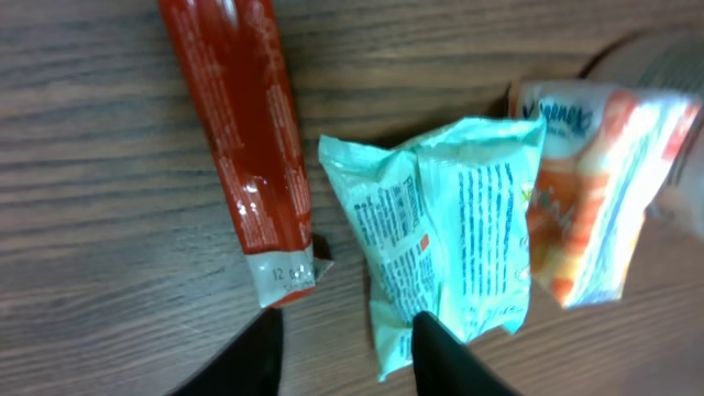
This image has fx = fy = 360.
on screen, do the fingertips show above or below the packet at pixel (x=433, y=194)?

Below.

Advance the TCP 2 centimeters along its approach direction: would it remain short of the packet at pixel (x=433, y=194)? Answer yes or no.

Yes.

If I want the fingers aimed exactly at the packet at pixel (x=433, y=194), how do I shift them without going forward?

2.8 centimeters right, then 2.3 centimeters up.

